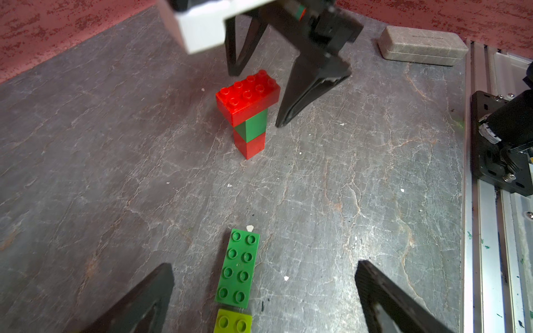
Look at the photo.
Q1. Teleop here, how wide is the grey block near 420,46 so I can set the jaws?
(A) 7 centimeters (B) 17 centimeters (C) 26 centimeters (D) 11 centimeters
A1. (A)

Q2. What's nearer the camera in this picture, the lime brick near 233,321 or the grey block near 420,46?
(A) the grey block (B) the lime brick
A2. (B)

Q3. Is the red square brick near 250,146 or the dark green oblong brick near 238,268 the nearer one?
(A) the red square brick (B) the dark green oblong brick
A3. (B)

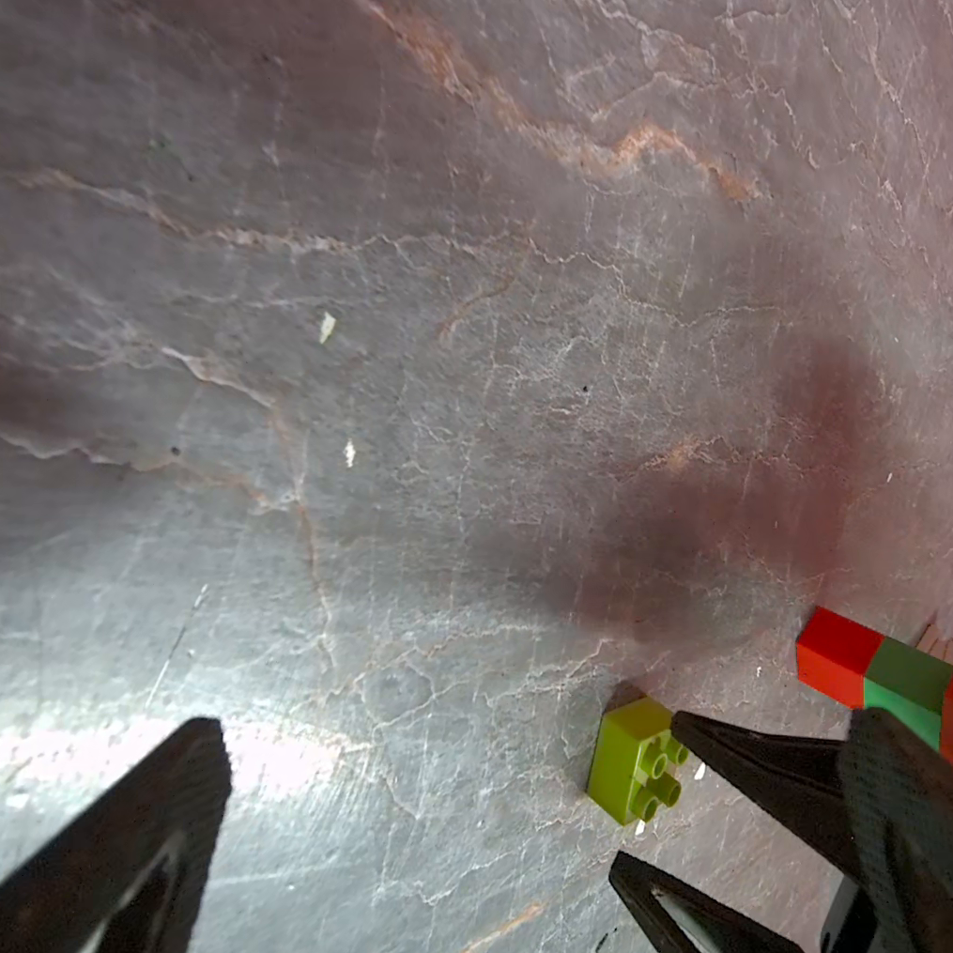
Q4. Teleop here, how wide is the brick near 639,759 so I can set the jaws?
(A) 13 centimeters (B) 3 centimeters (C) 6 centimeters (D) 2 centimeters
A4. (B)

